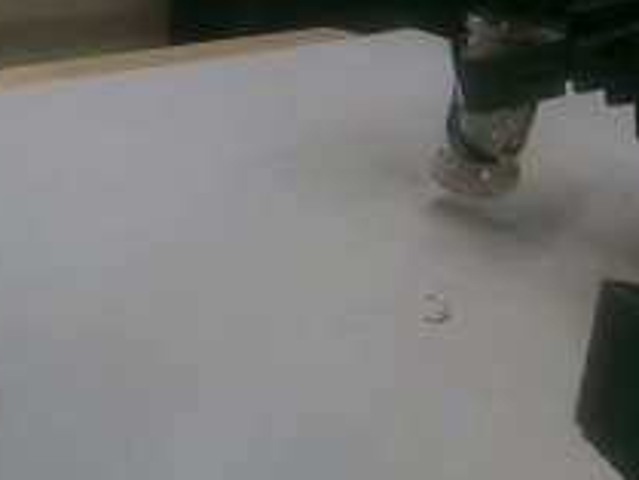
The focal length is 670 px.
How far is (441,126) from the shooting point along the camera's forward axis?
46.8 cm

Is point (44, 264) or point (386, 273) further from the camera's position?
point (386, 273)

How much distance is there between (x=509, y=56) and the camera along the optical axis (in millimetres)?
292

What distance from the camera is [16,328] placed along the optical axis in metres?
0.214

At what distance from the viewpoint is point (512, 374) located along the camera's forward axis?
245 millimetres

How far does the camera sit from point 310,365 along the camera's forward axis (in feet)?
0.746

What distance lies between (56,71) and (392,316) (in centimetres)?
38.7

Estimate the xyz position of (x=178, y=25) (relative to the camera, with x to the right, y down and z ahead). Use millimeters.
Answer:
(-363, -549, 1688)

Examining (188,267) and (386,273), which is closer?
(188,267)

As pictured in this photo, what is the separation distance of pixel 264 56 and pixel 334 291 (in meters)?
0.339

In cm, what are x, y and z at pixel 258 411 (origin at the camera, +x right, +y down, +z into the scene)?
(-1.9, 5.3, 20.3)

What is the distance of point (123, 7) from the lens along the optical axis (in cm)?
172.7

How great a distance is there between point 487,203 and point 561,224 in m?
0.037

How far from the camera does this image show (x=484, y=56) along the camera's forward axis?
0.297m

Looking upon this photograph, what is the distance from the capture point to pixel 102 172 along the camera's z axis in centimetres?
32.6

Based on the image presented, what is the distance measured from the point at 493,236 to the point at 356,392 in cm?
14.5

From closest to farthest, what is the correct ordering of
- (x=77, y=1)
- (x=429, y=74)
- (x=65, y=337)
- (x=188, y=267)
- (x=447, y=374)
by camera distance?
1. (x=65, y=337)
2. (x=447, y=374)
3. (x=188, y=267)
4. (x=429, y=74)
5. (x=77, y=1)

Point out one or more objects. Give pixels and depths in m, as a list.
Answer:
- jar (487, 129): 0.314 m
